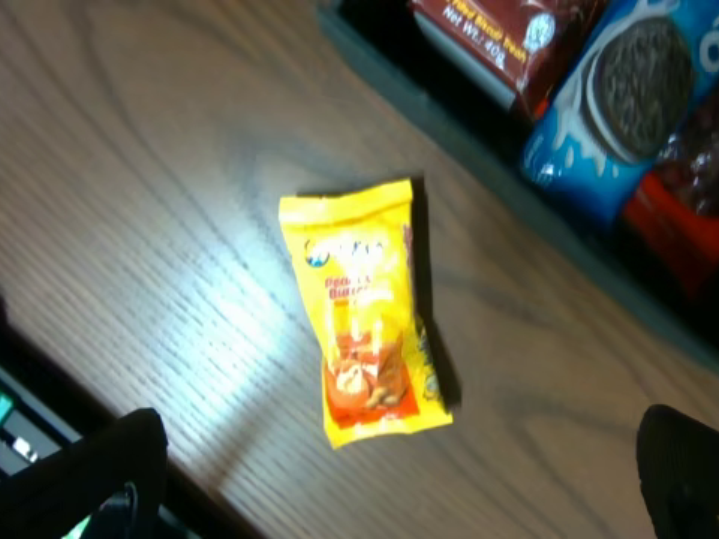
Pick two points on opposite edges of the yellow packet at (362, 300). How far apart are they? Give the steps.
Actual size: about 12.0 cm
Edges: (344, 195), (385, 433)
Apparent size = sqrt((385 - 344)^2 + (433 - 195)^2) = 242 px
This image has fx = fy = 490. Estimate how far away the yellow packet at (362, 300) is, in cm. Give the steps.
Depth = focal length * actual size / apparent size = 490 * 12.0 / 242 = 24.3 cm
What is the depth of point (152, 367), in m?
0.265
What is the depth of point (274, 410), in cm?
26.4
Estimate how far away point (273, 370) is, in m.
0.260
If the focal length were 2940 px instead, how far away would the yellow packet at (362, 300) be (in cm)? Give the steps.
Depth = focal length * actual size / apparent size = 2940 * 12.0 / 242 = 145.8 cm
